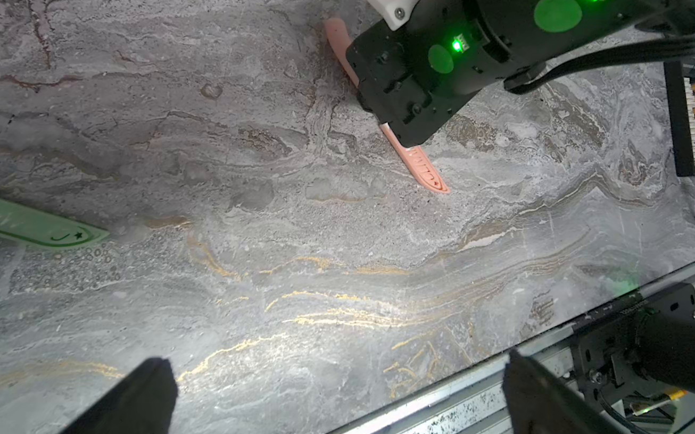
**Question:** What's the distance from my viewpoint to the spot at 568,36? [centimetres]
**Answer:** 13.2

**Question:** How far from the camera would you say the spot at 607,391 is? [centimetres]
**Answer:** 37.5

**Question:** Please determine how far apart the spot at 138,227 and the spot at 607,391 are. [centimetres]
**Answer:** 44.4

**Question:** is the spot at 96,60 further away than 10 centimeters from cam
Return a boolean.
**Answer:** true

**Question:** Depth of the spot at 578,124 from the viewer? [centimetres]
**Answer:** 38.5

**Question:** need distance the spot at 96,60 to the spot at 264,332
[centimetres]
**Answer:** 20.5

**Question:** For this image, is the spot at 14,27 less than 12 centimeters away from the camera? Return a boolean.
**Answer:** false

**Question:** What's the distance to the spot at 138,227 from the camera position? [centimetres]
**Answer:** 23.4

